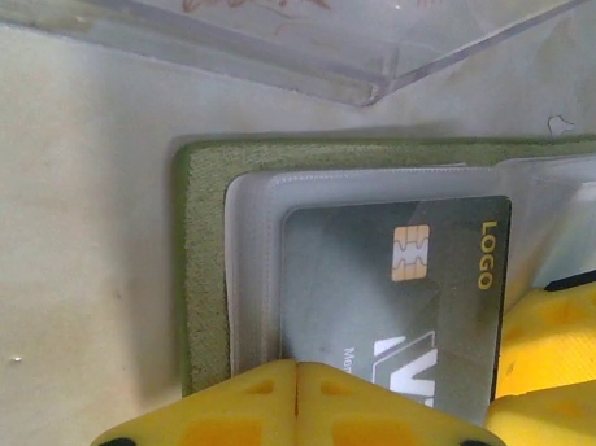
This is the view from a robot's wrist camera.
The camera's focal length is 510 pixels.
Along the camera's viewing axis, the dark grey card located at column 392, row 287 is 98 millimetres out.
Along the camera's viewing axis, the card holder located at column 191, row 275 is 82 millimetres out.
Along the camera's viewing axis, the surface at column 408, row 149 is 107 millimetres out.
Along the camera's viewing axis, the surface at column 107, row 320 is 78 millimetres out.
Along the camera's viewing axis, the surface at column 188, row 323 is 84 millimetres out.
